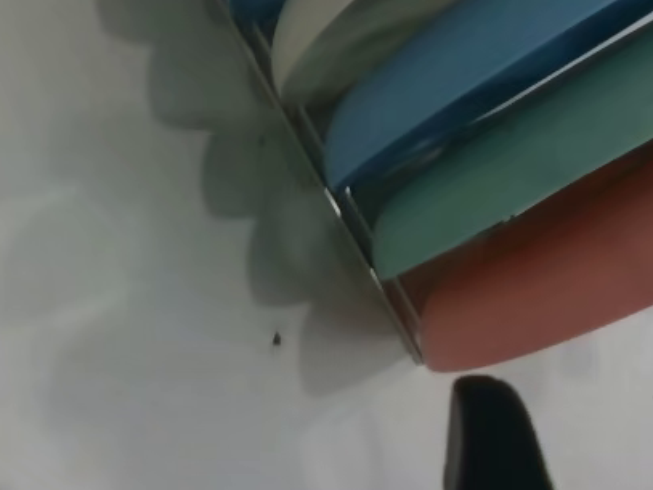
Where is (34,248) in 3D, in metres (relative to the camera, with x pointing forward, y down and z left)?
(0.290, 0.001, 0.087)

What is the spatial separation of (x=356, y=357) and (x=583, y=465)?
123 millimetres

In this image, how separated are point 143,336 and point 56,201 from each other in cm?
4.9

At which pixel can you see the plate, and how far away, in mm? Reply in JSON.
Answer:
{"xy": [600, 269], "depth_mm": 258}

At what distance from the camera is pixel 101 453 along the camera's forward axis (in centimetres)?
28.6

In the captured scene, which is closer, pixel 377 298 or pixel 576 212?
pixel 576 212

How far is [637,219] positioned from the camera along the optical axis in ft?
0.817

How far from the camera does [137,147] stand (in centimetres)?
32.0

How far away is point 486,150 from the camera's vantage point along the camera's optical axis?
0.875 ft

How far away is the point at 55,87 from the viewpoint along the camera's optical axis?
307 millimetres

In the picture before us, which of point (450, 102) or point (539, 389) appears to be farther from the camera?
point (539, 389)

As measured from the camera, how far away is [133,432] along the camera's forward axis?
0.965ft

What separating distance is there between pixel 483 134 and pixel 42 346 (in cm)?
14.0

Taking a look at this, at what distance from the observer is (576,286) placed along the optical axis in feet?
0.866

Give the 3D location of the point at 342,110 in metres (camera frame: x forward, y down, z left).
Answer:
(0.298, -0.041, -0.005)

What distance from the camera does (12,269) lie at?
0.284m

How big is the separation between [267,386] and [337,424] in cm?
3.1
